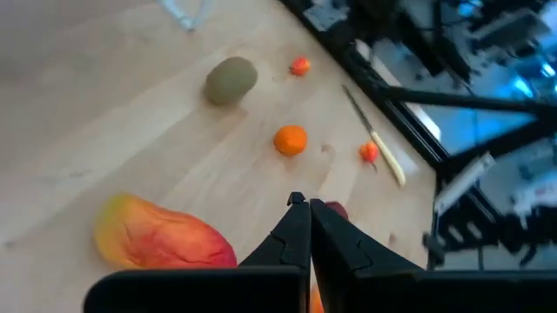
Which fits the blank to make this true, farther from or closer to: 'the longer red-orange fruit at column 150, row 237 is ___ the camera than the olive-brown oval toy fruit at column 232, row 77'?
closer to

With y pointing up, when moving the mouse from the longer red-orange fruit at column 150, row 237 to the olive-brown oval toy fruit at column 232, row 77, is the vertical offset positive or negative?
positive

